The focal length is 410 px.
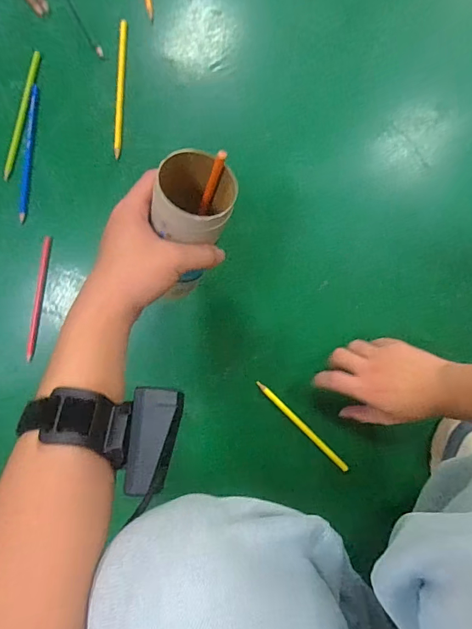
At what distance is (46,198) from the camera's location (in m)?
0.531

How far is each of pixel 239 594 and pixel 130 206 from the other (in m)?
0.276

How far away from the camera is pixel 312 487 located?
543 millimetres

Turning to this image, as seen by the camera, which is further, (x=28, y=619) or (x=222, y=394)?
(x=222, y=394)

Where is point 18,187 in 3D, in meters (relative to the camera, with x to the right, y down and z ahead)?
(-0.279, -0.163, 0.529)

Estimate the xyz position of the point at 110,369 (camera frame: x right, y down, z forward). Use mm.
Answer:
(-91, 40, 297)

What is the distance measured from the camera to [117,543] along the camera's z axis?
0.243 meters

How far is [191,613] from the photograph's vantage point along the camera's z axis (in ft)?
0.660

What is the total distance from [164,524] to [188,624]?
0.056m

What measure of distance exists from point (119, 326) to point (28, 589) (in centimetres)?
16.4

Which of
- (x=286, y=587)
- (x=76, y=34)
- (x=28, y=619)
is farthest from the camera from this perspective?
(x=76, y=34)

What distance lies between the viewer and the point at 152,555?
0.738 feet

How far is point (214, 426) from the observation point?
0.550 m

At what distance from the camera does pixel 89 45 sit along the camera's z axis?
1.681 ft

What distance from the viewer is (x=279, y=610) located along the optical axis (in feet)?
0.727

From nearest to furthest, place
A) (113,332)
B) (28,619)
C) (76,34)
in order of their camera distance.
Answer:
(28,619) → (113,332) → (76,34)

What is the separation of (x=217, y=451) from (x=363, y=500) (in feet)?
0.660

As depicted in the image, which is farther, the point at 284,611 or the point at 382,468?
the point at 382,468

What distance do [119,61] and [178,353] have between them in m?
0.376

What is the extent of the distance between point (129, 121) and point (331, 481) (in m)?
0.536

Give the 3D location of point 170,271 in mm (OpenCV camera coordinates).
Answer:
(-52, -33, 324)

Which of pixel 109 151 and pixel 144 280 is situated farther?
pixel 109 151

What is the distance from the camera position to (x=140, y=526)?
0.821 ft
